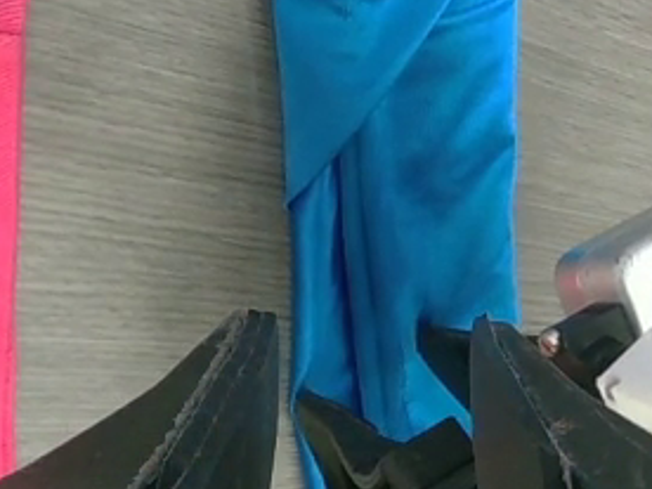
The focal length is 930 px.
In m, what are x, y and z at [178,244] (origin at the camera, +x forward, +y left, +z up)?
(0.292, 0.045, 0.000)

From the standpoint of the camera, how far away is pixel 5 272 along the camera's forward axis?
10.32 inches

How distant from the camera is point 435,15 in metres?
0.291

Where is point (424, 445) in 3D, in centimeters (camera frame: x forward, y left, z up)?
(22.4, -2.4, -4.8)

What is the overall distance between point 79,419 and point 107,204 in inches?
2.76

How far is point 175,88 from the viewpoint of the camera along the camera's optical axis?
273 millimetres

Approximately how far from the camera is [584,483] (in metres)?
0.076

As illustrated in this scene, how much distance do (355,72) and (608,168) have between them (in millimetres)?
149

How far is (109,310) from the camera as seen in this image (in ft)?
0.942

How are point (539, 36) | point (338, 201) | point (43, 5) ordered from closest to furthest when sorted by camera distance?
point (43, 5), point (338, 201), point (539, 36)

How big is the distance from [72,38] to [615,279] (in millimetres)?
159

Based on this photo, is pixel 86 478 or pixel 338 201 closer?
pixel 86 478

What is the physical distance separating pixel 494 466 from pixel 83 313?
7.71 inches

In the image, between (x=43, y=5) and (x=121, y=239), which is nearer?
(x=43, y=5)

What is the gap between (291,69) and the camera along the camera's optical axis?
28.5cm

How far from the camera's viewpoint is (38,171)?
0.261m

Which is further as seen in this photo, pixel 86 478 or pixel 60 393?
pixel 60 393

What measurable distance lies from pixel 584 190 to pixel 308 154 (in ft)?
0.465

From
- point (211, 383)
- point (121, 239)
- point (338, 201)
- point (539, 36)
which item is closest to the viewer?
point (211, 383)

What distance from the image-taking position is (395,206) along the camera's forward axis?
31.8 centimetres

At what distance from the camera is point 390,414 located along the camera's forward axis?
0.345 m

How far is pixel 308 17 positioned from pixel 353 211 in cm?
7.1

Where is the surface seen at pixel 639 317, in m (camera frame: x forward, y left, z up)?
(0.177, -0.061, -0.014)
